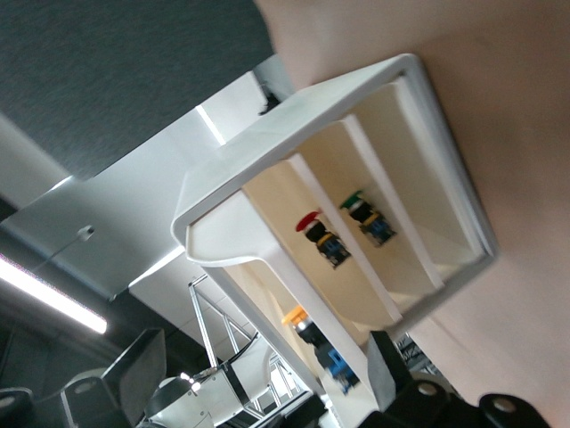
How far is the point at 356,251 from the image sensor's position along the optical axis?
0.382 metres

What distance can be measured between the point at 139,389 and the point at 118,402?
2.0 cm

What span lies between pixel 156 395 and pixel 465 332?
638 millimetres

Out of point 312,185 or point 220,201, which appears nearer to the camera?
point 220,201

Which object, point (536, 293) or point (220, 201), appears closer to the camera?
point (220, 201)

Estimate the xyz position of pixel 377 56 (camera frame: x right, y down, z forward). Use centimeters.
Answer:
(10.5, -19.0, 40.4)

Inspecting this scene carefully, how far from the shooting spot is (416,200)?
1.528ft

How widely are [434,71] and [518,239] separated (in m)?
0.205

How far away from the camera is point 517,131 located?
287 millimetres

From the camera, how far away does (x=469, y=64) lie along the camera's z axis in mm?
289

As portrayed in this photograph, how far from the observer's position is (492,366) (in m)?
0.729

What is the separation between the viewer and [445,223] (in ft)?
1.473

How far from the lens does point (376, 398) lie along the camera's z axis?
134 mm

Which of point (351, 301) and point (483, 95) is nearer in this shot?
point (483, 95)

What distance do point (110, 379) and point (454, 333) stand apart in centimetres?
88.5

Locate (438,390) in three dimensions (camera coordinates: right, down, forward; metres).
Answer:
(0.046, 0.052, 0.104)

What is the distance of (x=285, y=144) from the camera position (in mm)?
320

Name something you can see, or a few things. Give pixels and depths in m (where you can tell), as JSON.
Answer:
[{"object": "green-capped button", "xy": [365, 217], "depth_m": 0.462}, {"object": "red-capped button", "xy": [315, 234], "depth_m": 0.455}, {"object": "drawer", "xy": [258, 281]}]
